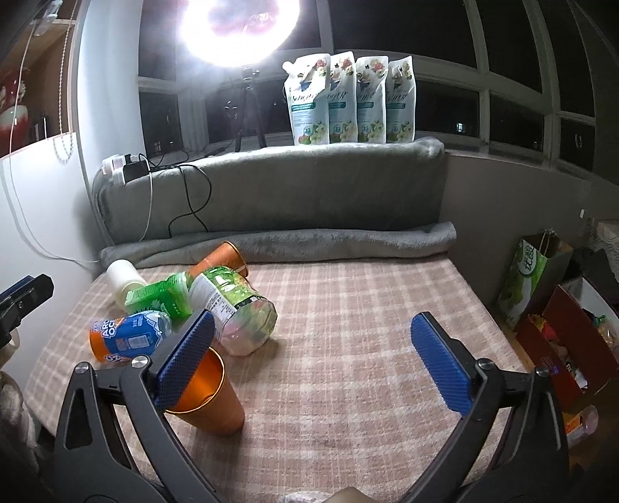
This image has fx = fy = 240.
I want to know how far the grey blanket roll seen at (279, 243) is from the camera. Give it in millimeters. 433 mm
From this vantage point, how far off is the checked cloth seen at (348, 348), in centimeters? 26.5 cm
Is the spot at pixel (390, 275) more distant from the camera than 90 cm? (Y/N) N
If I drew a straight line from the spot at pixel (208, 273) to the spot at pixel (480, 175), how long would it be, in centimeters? 52.7 cm
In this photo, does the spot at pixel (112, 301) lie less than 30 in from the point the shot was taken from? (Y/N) Y
